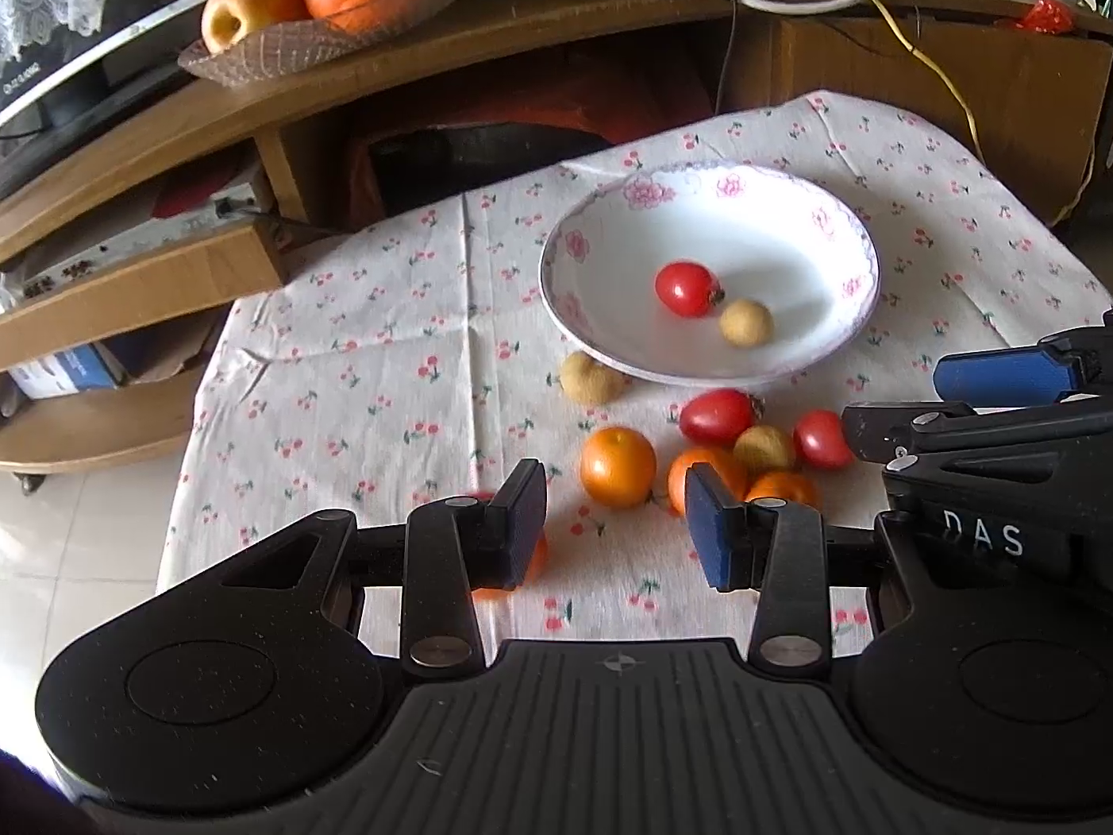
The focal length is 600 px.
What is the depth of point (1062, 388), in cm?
13.5
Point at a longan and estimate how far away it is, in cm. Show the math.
Position in the image: (745, 322)
Edge pixels: (718, 324), (773, 324)
Apparent size = 773 - 718 = 55 px
Physical size ≈ 2.8 cm
Distance from the camera = focal length × physical size / apparent size = 600 × 2.8 / 55 = 30.5 cm
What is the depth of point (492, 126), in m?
0.474
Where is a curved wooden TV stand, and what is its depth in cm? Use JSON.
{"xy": [541, 17], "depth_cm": 35.5}
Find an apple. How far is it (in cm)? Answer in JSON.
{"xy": [257, 1], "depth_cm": 28.9}
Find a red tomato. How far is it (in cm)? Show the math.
Position in the image: (685, 289)
Edge pixels: (664, 266), (710, 312)
Apparent size = √((710 - 664)² + (312 - 266)²) = 65 px
Physical size ≈ 3.3 cm
Distance from the camera = focal length × physical size / apparent size = 600 × 3.3 / 65 = 30.5 cm
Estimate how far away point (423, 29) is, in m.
0.360
